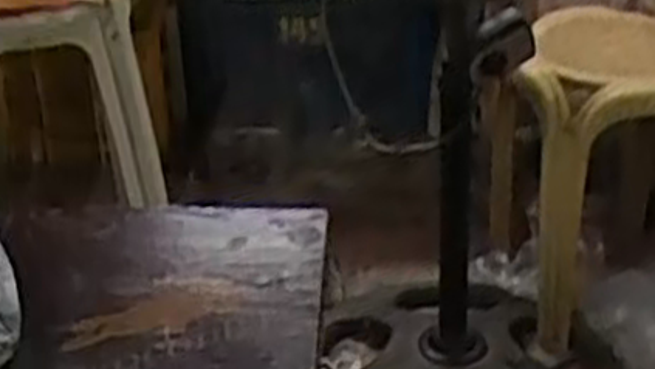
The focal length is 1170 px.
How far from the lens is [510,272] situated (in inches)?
68.62

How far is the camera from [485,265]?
1739 millimetres

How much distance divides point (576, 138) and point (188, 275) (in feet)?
3.083

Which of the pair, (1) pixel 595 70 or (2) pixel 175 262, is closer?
(2) pixel 175 262

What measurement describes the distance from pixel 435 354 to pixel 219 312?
96.3 cm

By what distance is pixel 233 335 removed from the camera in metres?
0.644

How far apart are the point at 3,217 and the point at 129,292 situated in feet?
0.359

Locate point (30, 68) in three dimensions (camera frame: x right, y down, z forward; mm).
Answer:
(-517, -201, 2040)

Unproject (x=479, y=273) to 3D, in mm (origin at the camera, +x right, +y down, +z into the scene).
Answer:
(225, 132, 1745)

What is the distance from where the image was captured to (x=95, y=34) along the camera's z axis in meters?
1.678

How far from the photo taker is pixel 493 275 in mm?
1744

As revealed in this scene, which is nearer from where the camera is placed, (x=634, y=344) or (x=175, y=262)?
(x=175, y=262)

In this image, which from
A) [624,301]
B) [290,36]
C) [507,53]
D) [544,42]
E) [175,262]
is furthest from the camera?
[290,36]

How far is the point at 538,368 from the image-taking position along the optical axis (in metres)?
1.643

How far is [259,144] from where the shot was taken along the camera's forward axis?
2.028m

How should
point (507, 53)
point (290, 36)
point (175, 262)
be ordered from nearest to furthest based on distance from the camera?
1. point (175, 262)
2. point (507, 53)
3. point (290, 36)

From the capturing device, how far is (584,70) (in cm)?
151.3

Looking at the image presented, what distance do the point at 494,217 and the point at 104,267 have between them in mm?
1108

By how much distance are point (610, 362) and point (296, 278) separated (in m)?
1.031

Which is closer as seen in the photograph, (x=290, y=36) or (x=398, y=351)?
(x=398, y=351)

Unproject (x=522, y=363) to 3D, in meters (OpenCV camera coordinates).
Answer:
(0.271, 0.248, 1.633)

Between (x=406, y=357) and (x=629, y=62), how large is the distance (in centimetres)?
48.7

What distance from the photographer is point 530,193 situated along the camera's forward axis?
1837mm
